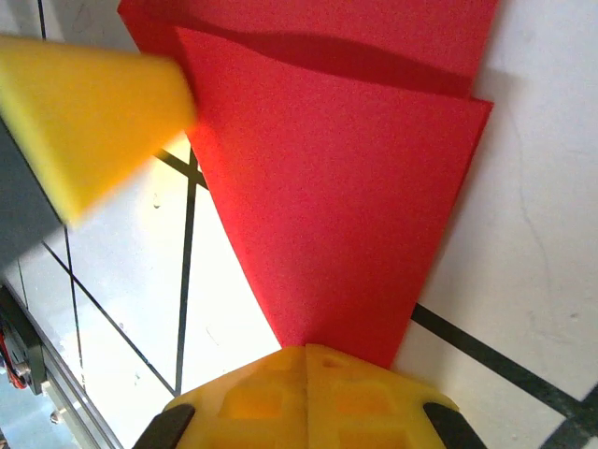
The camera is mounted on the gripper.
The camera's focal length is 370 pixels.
[request] Does the camera see the surface at (82, 103) from a shorter distance than the surface at (85, 312)? Return a boolean.
[reply] true
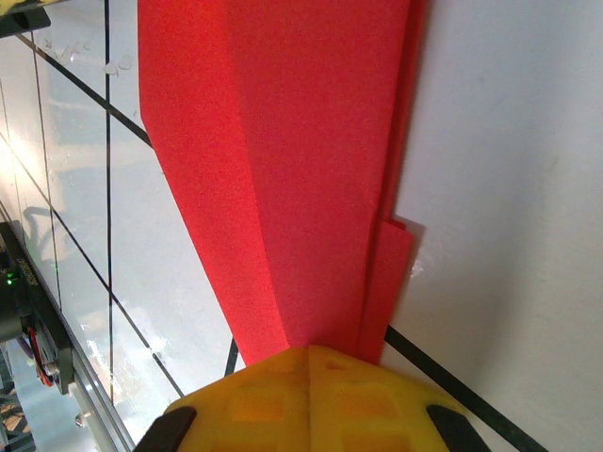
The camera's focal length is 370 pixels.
[request] Does the camera see the surface at (208, 124) from a shorter distance than the surface at (303, 30)? Return a boolean.
[reply] false
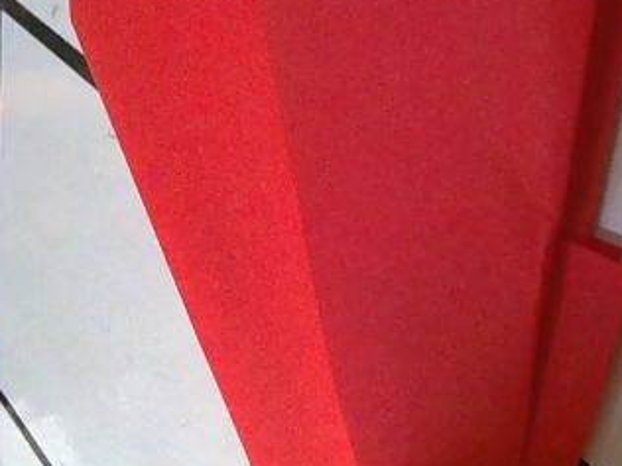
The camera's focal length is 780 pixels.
[request] Does the camera see the surface at (2, 293) from a shorter distance than the surface at (589, 38)? Return a boolean.
[reply] false
